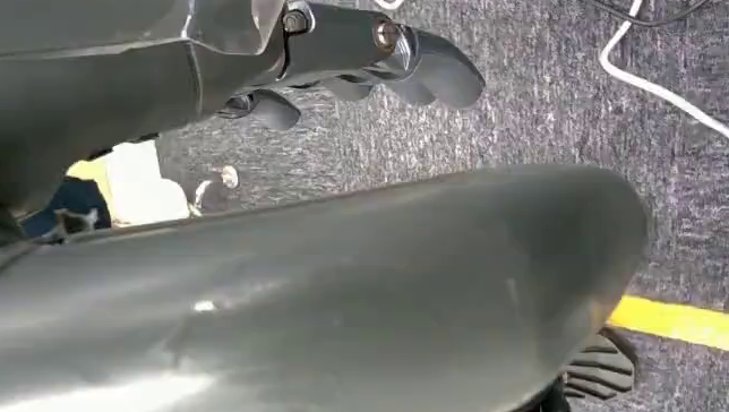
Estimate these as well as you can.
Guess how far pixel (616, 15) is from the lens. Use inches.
20.2 in
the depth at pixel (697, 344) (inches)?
21.4 in
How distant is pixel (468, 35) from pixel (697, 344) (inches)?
17.8 in
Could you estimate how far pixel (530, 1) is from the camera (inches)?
22.3 in
